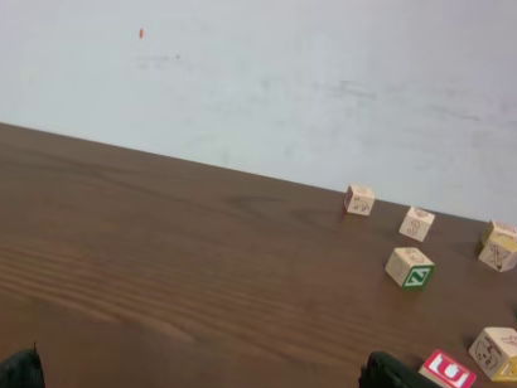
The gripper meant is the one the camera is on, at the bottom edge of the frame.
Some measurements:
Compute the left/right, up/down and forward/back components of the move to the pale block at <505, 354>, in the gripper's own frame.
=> Right: 237 millimetres, down: 157 millimetres, forward: 171 millimetres.
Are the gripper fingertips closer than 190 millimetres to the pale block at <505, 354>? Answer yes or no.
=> No.
